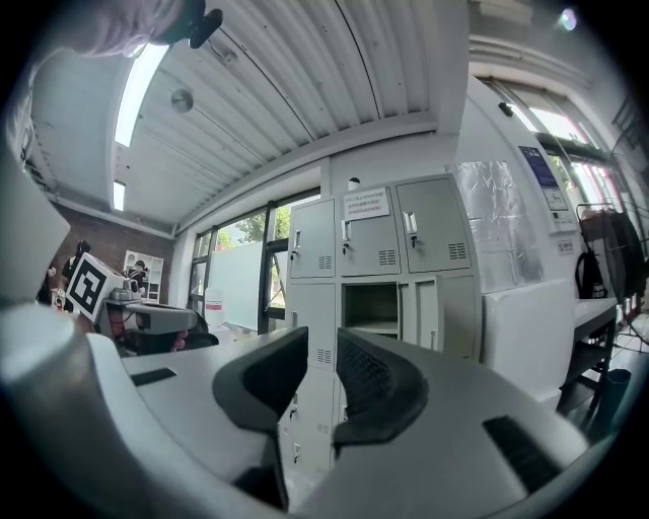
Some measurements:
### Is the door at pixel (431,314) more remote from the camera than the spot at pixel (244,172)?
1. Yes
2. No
2.

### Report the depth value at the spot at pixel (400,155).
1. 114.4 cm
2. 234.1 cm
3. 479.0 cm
1.

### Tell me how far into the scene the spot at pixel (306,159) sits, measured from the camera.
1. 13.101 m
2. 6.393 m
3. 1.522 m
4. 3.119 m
3.

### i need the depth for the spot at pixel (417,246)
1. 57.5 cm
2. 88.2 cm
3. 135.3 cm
1.

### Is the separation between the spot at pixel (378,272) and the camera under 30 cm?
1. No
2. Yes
1.

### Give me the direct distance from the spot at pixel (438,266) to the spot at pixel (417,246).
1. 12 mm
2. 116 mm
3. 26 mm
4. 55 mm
2.

